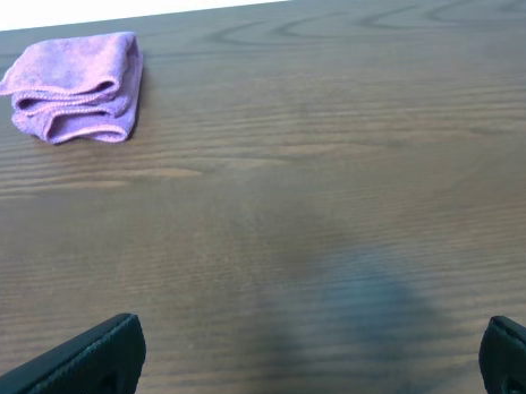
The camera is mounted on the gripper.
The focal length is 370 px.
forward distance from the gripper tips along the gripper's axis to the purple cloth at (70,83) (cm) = 27.3
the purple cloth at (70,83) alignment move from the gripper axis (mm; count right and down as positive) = [-215, -26]
